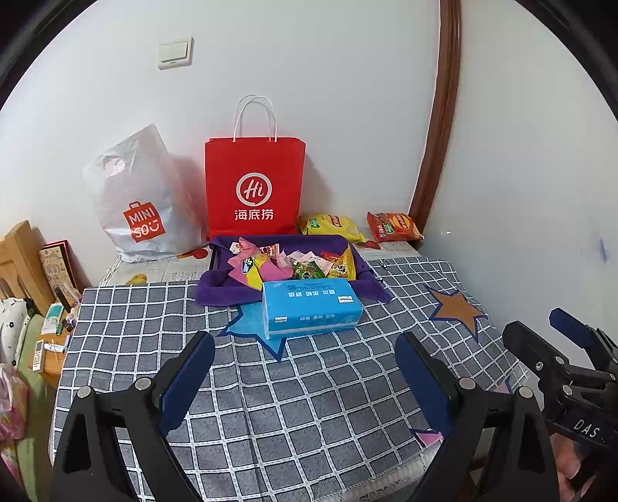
Tell me the distance from the viewpoint to the spot at <286, 333>.
approx. 371 mm
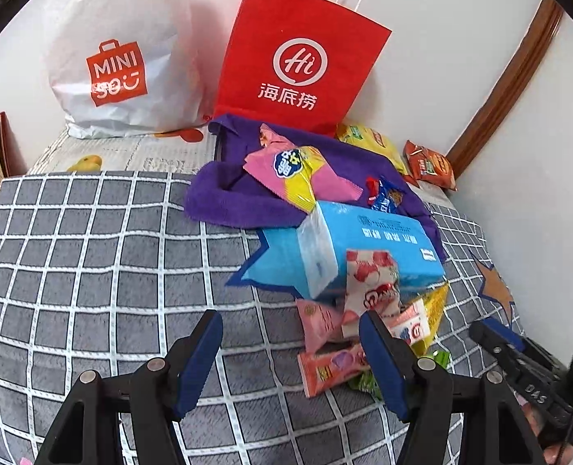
Tell me the distance from the viewpoint to the spot at <496, 253>.
approx. 520 mm
